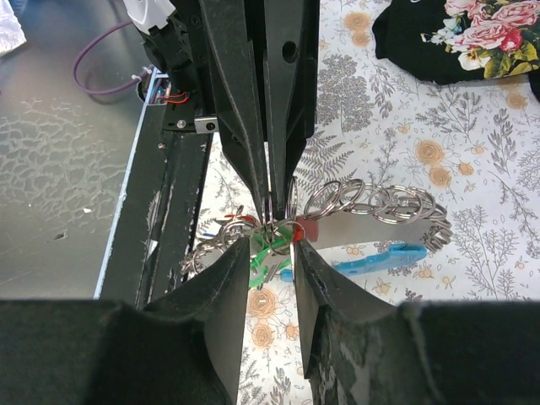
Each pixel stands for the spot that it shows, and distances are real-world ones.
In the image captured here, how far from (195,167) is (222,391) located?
0.47m

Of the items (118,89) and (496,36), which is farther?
(118,89)

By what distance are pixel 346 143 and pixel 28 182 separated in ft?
1.75

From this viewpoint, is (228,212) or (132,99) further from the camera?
(132,99)

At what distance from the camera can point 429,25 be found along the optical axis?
52.9 cm

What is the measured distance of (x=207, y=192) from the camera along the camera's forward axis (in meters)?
0.51

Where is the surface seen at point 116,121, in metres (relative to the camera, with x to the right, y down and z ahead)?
(-0.272, -0.147, 0.572)

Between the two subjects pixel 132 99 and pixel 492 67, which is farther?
pixel 132 99

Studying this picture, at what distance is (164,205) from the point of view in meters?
0.51

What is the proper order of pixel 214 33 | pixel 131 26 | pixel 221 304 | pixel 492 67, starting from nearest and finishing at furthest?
1. pixel 221 304
2. pixel 214 33
3. pixel 492 67
4. pixel 131 26

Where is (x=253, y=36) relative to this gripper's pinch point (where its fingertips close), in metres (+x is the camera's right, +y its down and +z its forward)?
(-0.009, -0.104, 0.016)

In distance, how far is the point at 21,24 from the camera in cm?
68.6

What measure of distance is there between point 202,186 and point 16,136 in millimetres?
373

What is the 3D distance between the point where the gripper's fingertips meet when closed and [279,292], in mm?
313

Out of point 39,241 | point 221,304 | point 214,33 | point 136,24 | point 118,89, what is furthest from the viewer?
point 118,89

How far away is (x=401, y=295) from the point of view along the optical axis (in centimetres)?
42.6

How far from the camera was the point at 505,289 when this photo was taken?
41.4 centimetres

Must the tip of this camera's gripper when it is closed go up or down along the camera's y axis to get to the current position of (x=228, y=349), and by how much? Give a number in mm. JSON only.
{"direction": "down", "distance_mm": 19}

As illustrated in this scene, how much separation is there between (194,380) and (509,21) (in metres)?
0.65

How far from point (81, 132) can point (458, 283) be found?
0.64 meters

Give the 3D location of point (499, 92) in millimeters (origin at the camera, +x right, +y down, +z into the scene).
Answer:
(352, -177, 506)

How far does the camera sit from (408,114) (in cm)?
51.2

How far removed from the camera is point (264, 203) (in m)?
0.16

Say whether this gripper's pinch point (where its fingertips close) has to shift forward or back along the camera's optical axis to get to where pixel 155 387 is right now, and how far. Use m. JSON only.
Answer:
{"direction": "back", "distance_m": 0.104}

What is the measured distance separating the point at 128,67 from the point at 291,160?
554 millimetres

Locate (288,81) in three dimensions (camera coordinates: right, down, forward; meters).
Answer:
(0.008, -0.060, 0.158)

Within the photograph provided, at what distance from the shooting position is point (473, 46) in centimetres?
48.5
